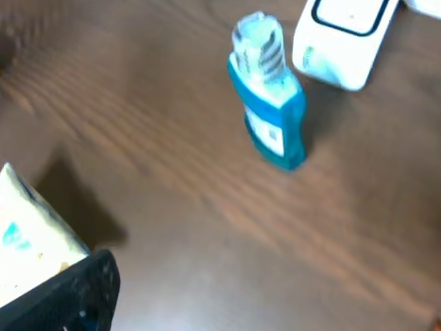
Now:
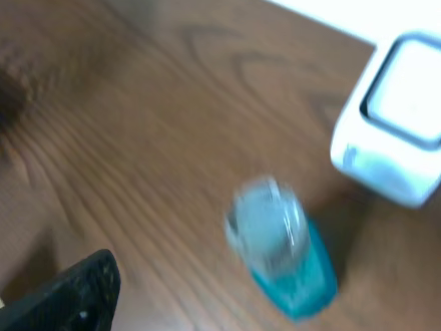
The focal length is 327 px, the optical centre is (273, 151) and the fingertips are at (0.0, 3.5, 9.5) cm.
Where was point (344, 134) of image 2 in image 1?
[301, 38]
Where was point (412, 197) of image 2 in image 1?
[355, 80]
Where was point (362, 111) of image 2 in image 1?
[313, 17]
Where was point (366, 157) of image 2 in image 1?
[320, 55]
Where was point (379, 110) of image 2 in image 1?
[325, 15]
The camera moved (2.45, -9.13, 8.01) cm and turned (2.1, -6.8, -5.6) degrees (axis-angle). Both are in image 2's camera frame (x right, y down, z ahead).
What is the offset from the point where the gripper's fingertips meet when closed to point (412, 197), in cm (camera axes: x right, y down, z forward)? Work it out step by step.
Match in image 1: (355, 80)
Lens distortion: small
With the camera's turn undone = (355, 80) rotated by (-2.1, 6.8, 5.6) degrees = (403, 100)
Shift in y = 100 − 197 = -97 px
Pixels from centre = 100 − 151 = -51 px
Depth = (focal length × move down − pixels from centre × move ahead) ÷ shift = (327 × (-9.13) − (-51) × 8.01) ÷ (-97) = (-2985.51 − (-408.51)) ÷ (-97) = -2577 ÷ (-97) = 26.6 cm
Right of the camera = (x − centre x) × depth ÷ focal length = (412 − 273) × 26.6 ÷ 327 = 11.3 cm
Down from the camera = (y − centre y) × depth ÷ focal length = (197 − 151) × 26.6 ÷ 327 = 3.7 cm
Offset = (right, down, depth) − fingertips = (11.3, 3.7, 26.6) − (0.0, 3.5, 9.5) = (11.3, 0.2, 17.1) cm
Would closing now pinch that exact spot? no
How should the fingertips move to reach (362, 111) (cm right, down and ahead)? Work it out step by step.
Match in image 1: (313, 17)
Lens distortion: small
With the camera's turn undone = (313, 17) rotated by (-2.1, 6.8, 5.6) degrees = (365, 34)
Shift in y = 34 − 111 = -77 px
Pixels from centre = 34 − 151 = -117 px
Depth = (focal length × move down − pixels from centre × move ahead) ÷ shift = (327 × (-9.13) − (-117) × 8.01) ÷ (-77) = (-2985.51 − (-937.17)) ÷ (-77) = -2048.34 ÷ (-77) = 26.6 cm
Right of the camera = (x − centre x) × depth ÷ focal length = (362 − 273) × 26.6 ÷ 327 = 7.2 cm
Down from the camera = (y − centre y) × depth ÷ focal length = (111 − 151) × 26.6 ÷ 327 = -3.3 cm
Offset = (right, down, depth) − fingertips = (7.2, -3.3, 26.6) − (0.0, 3.5, 9.5) = (7.2, -6.8, 17.1) cm
Would closing now pinch that exact spot? no
